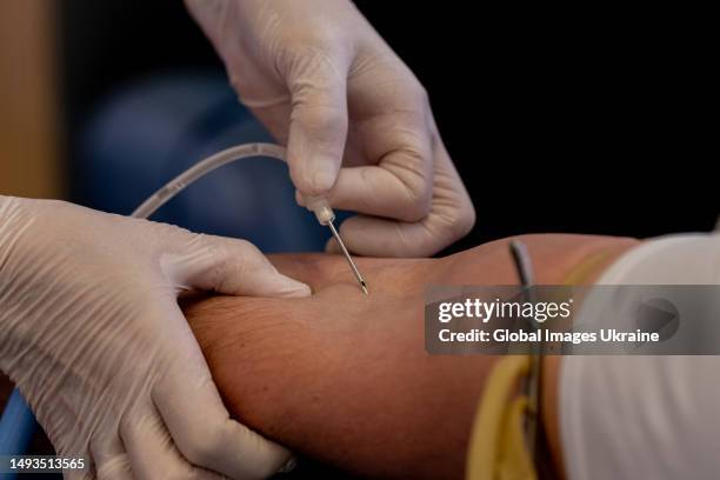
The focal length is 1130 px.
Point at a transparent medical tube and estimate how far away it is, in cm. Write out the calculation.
Pixel: (231, 158)
Endpoints: (184, 172), (334, 217)
Size in pixels = √((334 - 184)² + (217 - 172)²) = 157 px
True size ≈ 7.0 cm
Distance from the camera = focal length · true size / size in pixels = 1130 · 7.0 / 157 = 50.4 cm
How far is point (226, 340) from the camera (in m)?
0.426
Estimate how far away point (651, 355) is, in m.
0.344
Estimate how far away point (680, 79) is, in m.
0.540
